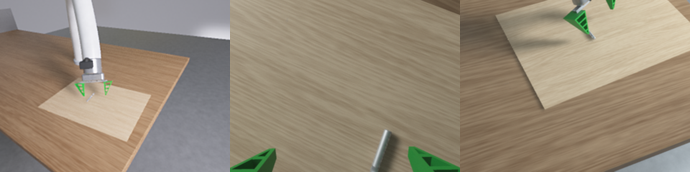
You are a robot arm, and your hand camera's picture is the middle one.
For the tool tip to get to the drill bit at <377, 160>, move it 1.0 inches to the right, 0.6 inches down and 0.4 inches forward.
